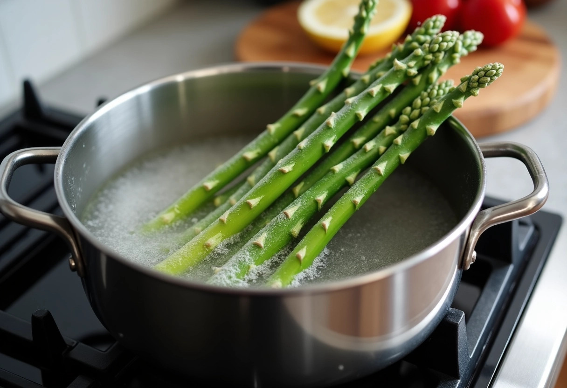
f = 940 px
> how long is the pot rim at (234, 290)
A rough figure will do. Write numbers in words.
eight inches
> What's the distance to the bunch of asparagus at (314, 142) from the camera position? A rough figure will do. Write numbers in words.
twenty-two inches
> What size is the bunch of asparagus at (314, 142) along its longest edge? A rough figure will do. Write numbers in words.
nine inches
